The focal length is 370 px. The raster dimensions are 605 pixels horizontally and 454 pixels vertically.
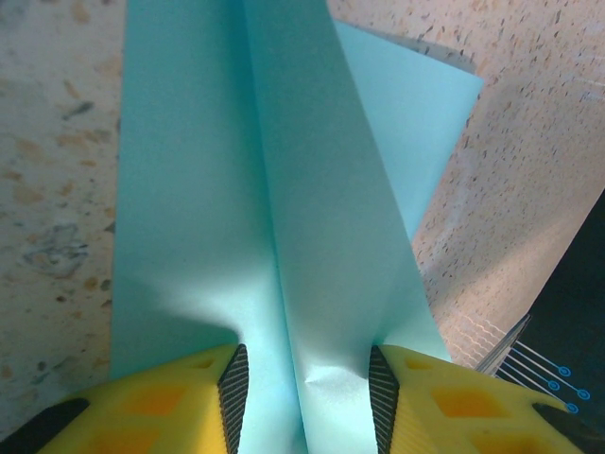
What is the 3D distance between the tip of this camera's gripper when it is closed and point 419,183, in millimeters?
63

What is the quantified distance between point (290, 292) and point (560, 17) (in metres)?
0.138

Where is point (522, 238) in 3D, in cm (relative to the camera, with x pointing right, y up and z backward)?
(16.8, -0.9, -27.9)

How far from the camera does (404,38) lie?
0.080 metres

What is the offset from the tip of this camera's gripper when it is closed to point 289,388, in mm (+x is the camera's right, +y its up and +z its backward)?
(-5, -18, -26)

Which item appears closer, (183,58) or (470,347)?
(183,58)

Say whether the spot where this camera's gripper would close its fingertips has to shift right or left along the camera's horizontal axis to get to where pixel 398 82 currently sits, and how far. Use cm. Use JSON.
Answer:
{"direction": "right", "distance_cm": 2.1}

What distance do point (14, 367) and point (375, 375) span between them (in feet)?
0.225

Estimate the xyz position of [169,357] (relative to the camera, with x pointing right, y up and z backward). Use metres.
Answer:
(-0.028, -0.027, -0.077)

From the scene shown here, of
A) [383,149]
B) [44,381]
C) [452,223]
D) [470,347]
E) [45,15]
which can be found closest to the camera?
[45,15]

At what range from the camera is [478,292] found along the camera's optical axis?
26.2cm

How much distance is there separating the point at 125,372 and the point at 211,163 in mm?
44

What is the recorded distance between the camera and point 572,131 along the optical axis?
0.741 ft

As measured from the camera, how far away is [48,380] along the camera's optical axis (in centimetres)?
6.1

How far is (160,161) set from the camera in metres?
0.056

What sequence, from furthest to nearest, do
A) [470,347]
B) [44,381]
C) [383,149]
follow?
1. [470,347]
2. [383,149]
3. [44,381]

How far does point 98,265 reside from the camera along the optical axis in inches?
2.25

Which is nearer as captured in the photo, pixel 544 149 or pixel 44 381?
pixel 44 381

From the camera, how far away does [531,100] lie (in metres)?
0.152

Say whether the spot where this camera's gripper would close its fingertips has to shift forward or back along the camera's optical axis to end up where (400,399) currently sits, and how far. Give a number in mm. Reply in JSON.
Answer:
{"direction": "back", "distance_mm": 28}

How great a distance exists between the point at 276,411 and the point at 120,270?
84 millimetres

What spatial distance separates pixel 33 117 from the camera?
0.043 metres

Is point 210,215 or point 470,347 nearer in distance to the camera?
point 210,215

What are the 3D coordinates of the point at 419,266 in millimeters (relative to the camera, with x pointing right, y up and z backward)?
(49, -17, -154)

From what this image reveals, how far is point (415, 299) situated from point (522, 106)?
98 mm

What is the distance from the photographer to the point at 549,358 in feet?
2.175

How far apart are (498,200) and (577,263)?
561mm
